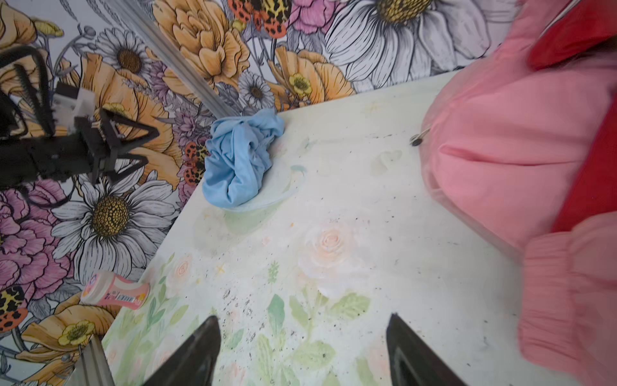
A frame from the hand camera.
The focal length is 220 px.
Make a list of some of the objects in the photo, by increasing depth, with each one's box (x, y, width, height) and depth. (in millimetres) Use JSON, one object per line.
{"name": "pink plastic bottle", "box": [81, 271, 68, 39], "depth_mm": 460}
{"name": "blue cloth", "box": [202, 109, 82, 99], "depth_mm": 475}

